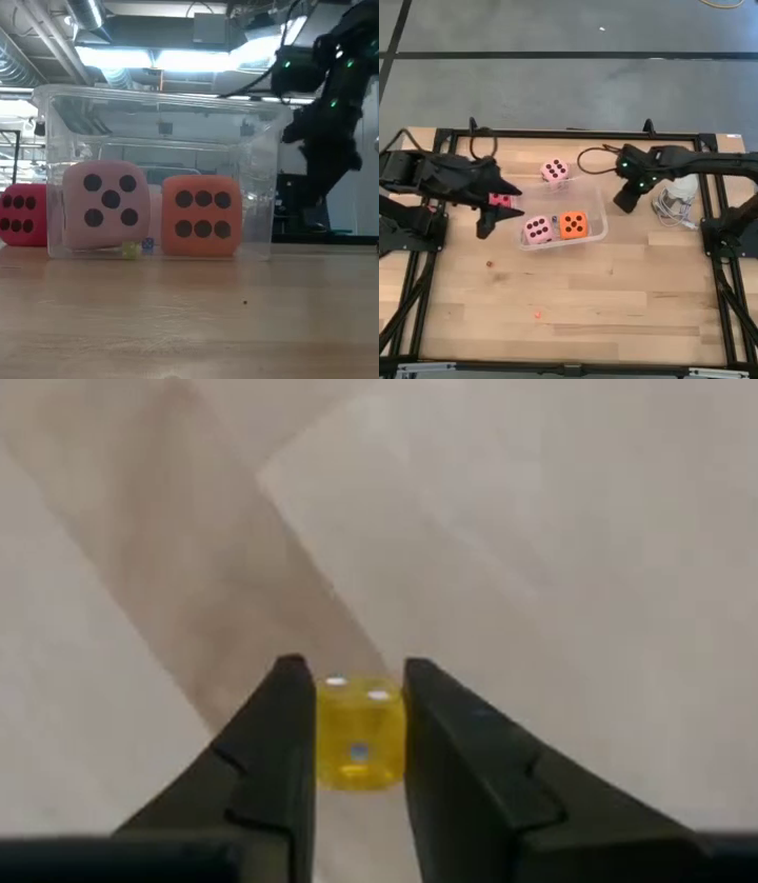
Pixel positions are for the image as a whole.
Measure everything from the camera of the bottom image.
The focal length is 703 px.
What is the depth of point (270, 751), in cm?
7.4
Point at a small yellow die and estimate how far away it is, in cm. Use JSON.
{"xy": [361, 733], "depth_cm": 10.1}
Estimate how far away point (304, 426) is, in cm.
17.1
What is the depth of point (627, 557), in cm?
16.4
